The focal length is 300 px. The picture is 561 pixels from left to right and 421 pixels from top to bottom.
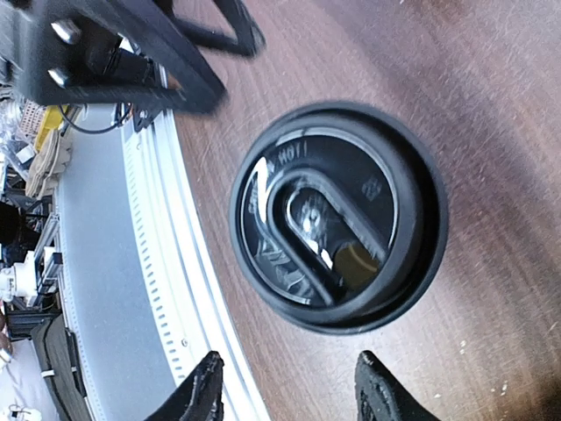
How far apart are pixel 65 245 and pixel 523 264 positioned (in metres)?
0.795

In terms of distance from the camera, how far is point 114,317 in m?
0.397

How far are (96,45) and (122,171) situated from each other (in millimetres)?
383

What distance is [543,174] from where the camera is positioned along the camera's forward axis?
5.71 inches

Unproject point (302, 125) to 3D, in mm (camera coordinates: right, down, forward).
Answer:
(6, -28, 100)

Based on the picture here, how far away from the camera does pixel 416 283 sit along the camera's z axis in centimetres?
8.7

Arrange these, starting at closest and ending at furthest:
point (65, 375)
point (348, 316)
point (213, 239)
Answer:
point (348, 316), point (213, 239), point (65, 375)

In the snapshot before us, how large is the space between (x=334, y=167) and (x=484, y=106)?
0.158m

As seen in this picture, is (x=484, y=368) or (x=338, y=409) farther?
(x=338, y=409)

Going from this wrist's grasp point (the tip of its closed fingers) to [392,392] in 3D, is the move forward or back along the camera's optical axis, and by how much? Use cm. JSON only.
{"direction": "back", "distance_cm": 2.8}

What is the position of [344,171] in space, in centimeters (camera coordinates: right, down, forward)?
(1.9, -1.2, 9.4)

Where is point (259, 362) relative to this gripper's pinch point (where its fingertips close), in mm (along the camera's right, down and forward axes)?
(-25, 87, 157)

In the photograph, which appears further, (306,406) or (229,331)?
(229,331)

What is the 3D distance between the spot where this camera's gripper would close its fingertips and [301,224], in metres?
0.050

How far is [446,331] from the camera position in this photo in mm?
171

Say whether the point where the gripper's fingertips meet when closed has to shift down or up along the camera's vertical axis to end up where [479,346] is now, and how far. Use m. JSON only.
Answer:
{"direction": "down", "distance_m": 0.038}

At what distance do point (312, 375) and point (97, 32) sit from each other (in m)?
0.263

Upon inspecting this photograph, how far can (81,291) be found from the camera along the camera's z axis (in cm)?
48.9

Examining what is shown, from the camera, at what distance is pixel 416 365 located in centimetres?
17.8

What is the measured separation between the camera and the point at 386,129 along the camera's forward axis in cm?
9.3

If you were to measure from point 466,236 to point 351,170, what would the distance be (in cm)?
13.1

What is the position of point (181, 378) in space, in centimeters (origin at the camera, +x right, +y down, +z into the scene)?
(-12.2, 20.2, 29.9)

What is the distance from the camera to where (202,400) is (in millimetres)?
69

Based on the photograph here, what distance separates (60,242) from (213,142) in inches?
23.10

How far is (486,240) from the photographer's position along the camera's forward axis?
164 millimetres

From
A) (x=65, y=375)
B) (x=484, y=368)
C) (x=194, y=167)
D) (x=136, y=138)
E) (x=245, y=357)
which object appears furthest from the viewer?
(x=65, y=375)

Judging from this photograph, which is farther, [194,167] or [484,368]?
[194,167]
